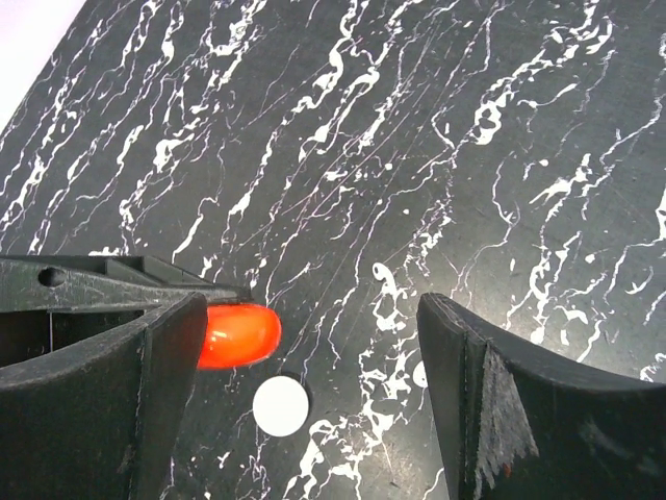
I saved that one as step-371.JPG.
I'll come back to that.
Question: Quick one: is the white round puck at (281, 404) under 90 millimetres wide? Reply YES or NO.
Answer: YES

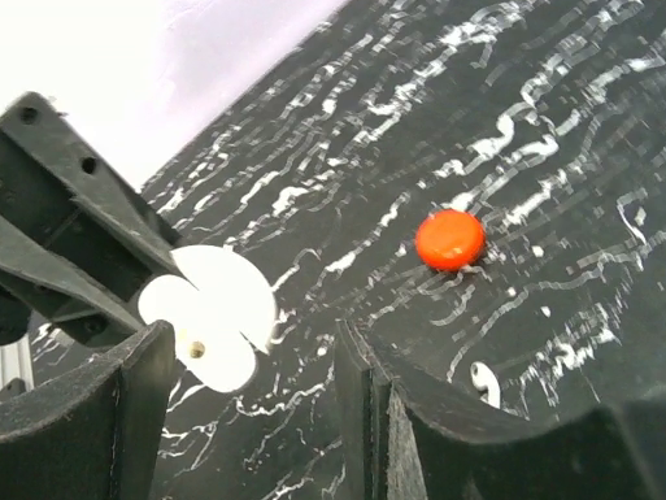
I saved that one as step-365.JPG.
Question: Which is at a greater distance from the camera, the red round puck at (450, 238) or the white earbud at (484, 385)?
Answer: the red round puck

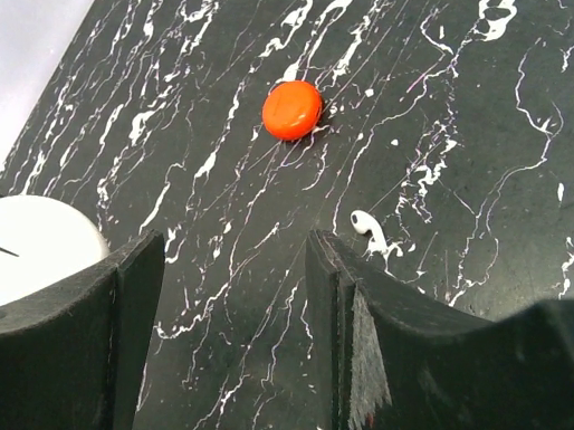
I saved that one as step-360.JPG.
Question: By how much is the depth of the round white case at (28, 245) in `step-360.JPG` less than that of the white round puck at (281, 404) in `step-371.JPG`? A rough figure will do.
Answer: 233 millimetres

